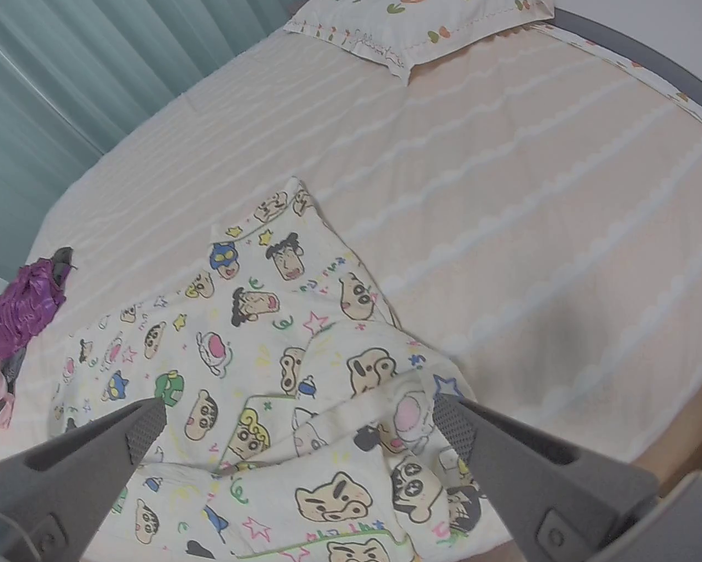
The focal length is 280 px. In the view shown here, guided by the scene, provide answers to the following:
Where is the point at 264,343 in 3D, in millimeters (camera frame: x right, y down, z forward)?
(-85, 64, 273)

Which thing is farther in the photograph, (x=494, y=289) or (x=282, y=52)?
(x=282, y=52)

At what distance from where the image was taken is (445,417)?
0.307 feet

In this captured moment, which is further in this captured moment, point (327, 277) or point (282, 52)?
point (282, 52)

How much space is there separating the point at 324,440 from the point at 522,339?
17.5 cm

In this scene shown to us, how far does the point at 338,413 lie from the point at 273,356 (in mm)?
86

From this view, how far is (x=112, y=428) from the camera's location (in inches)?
2.08

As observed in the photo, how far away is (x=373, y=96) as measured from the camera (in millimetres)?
417

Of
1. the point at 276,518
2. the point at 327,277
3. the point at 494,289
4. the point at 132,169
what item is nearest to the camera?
the point at 276,518

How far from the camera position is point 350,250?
296 mm

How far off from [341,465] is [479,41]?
0.66m

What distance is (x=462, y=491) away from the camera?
0.524 ft

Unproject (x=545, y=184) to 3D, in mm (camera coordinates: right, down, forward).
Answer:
(205, -94, 265)

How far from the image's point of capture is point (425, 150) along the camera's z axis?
331 mm

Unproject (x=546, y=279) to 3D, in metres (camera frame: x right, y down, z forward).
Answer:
(0.169, 0.001, 0.228)

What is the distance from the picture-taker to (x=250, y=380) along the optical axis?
258 mm

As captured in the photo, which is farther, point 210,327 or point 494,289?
point 210,327

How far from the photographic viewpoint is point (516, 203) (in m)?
0.27

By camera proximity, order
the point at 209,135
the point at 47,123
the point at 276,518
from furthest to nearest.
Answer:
the point at 47,123, the point at 209,135, the point at 276,518

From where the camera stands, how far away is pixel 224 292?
1.050ft

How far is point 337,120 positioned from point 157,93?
1338 mm

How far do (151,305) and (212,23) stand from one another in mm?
1439

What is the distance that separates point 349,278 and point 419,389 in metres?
0.12
